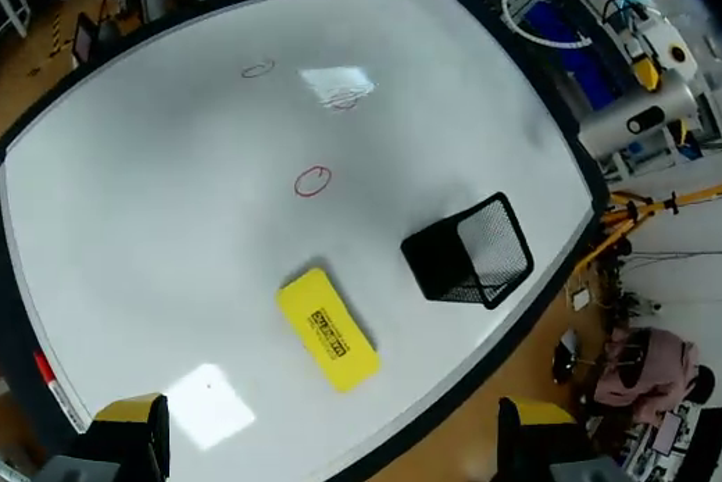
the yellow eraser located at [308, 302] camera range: 250 mm
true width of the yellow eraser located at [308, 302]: 47 mm
